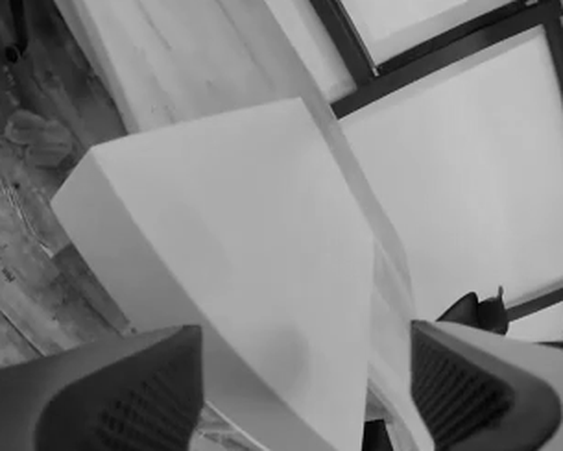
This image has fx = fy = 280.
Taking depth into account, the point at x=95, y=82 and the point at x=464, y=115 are 1.507m apart.
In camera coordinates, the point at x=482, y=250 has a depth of 1.284m.
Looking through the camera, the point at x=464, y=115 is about 0.965m away.
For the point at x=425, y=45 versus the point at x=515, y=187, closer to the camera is the point at x=425, y=45.
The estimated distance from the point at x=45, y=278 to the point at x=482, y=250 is 1.820m.
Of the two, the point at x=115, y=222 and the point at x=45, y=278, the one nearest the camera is the point at x=115, y=222.
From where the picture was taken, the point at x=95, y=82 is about 0.898m away.
